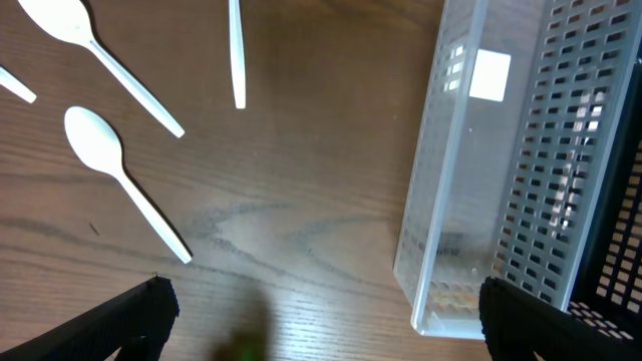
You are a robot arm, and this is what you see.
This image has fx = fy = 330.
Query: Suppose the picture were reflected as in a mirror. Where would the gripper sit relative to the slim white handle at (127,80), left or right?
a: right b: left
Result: b
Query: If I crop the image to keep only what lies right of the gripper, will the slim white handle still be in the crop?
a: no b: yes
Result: a
